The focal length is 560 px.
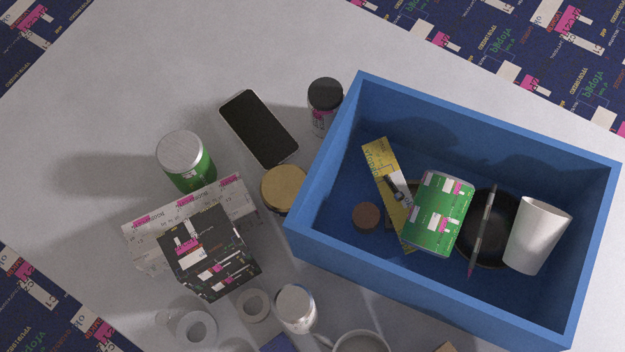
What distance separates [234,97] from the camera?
998mm

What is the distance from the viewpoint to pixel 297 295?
28.87 inches

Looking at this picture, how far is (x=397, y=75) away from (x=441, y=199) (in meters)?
0.329

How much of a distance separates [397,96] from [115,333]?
1147 millimetres

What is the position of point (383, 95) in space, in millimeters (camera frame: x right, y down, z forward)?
(105, -120, 827)

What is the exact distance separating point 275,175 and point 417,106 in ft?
0.837

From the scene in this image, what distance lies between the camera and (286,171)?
90.9 centimetres

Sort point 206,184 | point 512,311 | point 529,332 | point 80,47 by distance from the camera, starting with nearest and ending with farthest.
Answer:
point 529,332 < point 512,311 < point 206,184 < point 80,47

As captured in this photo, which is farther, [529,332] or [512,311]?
[512,311]

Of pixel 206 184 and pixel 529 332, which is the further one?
pixel 206 184

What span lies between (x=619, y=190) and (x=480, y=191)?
0.783 feet

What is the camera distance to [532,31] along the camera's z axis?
1842 millimetres

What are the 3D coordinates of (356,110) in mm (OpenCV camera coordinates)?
(69, -102, 859)

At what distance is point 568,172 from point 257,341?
520 millimetres

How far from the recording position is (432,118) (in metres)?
0.825

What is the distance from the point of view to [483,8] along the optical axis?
1.887m

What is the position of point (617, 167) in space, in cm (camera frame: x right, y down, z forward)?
(40.5, -1.1, 73.6)

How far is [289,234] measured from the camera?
2.499 feet

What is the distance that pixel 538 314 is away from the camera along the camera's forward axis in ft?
2.638

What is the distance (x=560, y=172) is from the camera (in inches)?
31.68

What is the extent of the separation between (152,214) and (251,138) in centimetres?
21.8

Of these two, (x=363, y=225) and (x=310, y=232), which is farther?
(x=363, y=225)

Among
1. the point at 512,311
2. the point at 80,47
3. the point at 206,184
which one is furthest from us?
the point at 80,47
